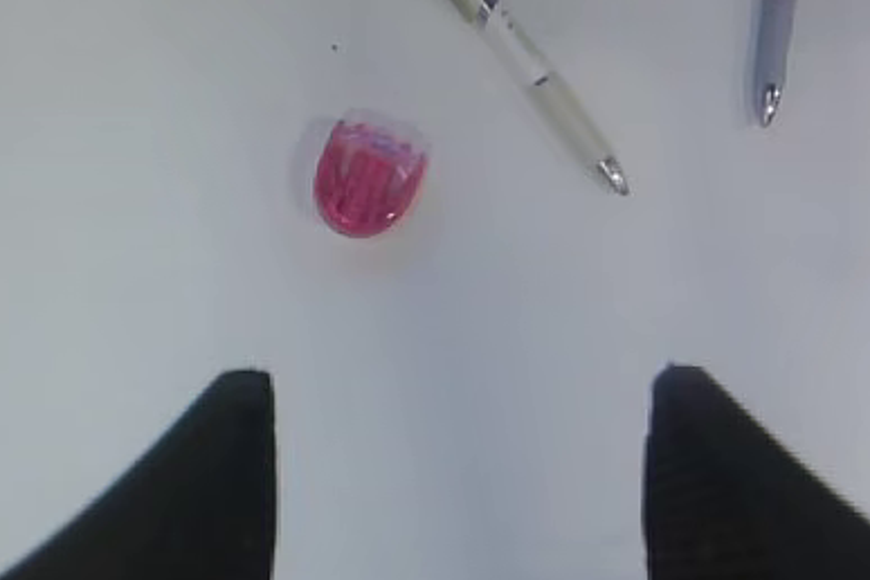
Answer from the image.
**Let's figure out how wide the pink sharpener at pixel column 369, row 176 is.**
Roughly 1.6 inches.

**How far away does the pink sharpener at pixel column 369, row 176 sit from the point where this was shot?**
Roughly 15.8 inches.

